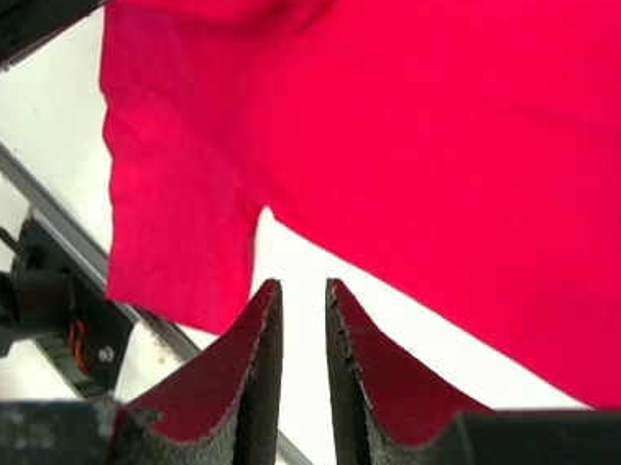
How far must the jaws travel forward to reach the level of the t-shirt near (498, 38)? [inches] That'd be 8.2 in.
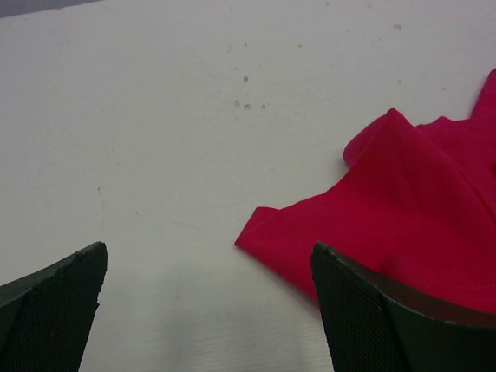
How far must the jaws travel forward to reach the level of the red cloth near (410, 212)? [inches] That'd be 2.3 in.
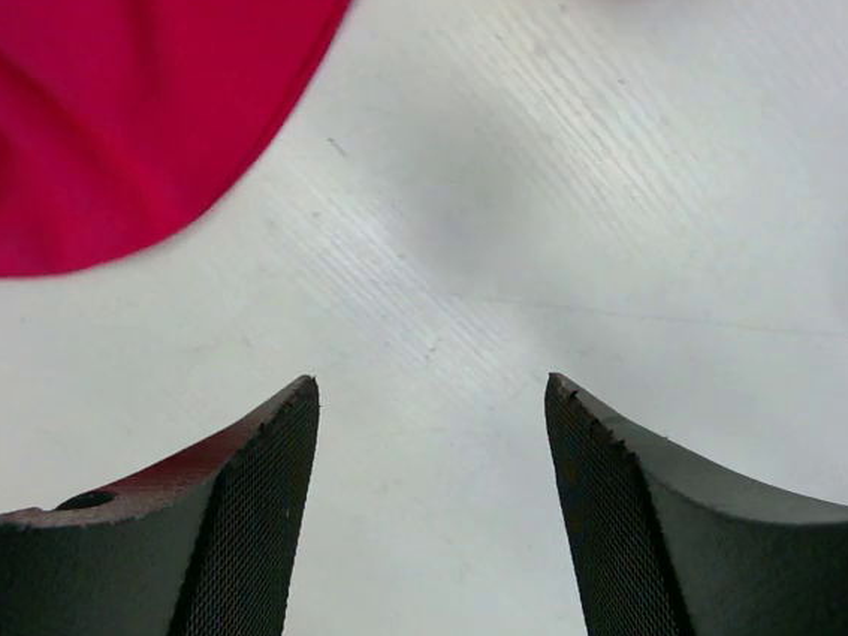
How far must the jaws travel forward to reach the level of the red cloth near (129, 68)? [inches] That'd be 5.0 in.
